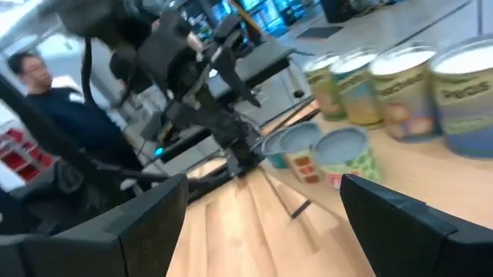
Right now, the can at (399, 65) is 24.4cm from the gripper tips.
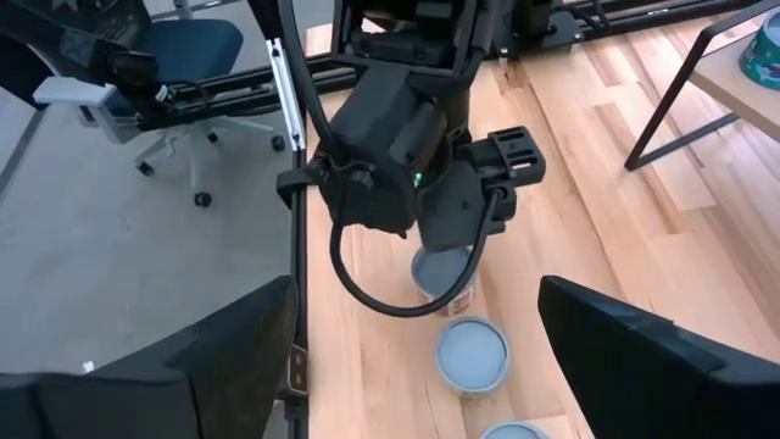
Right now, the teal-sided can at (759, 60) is 39.2cm from the gripper tips.
